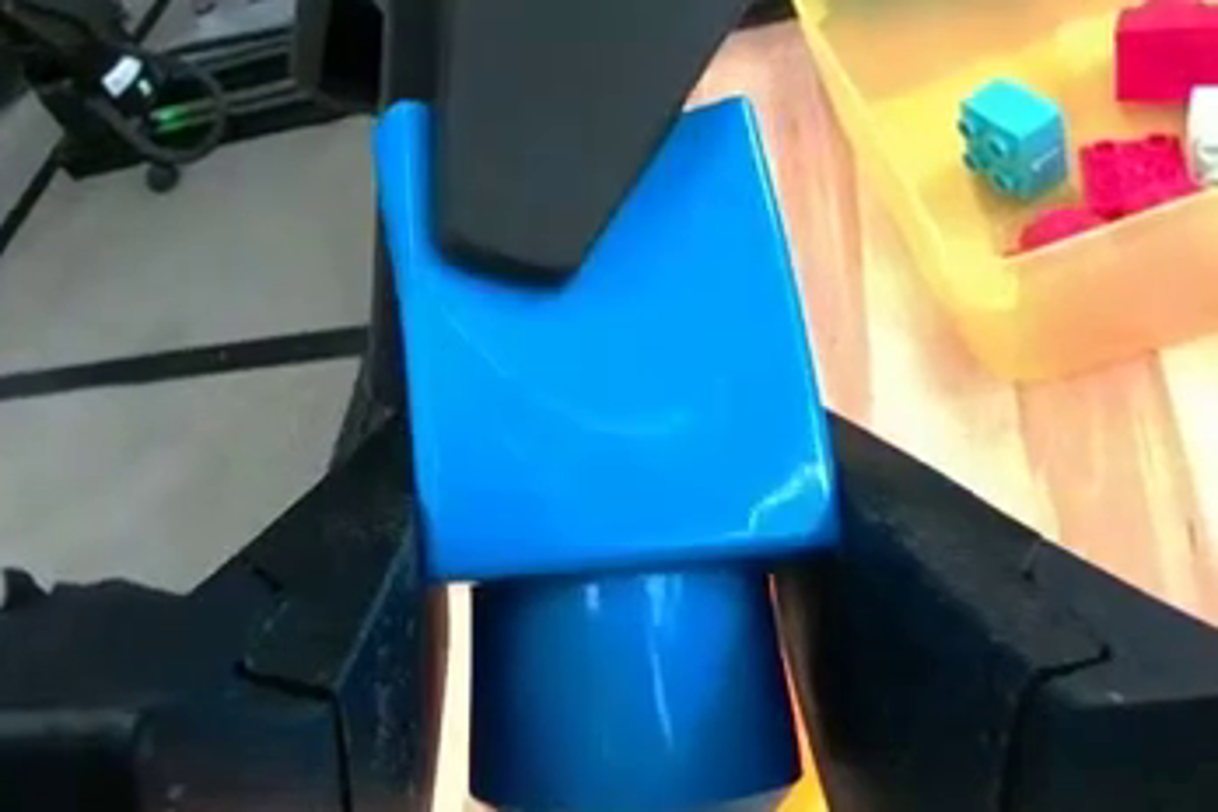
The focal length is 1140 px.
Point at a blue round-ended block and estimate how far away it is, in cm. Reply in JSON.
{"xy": [631, 698], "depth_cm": 8.1}
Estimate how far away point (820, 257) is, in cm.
43.6
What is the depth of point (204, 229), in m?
2.321
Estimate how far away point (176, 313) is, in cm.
213.2
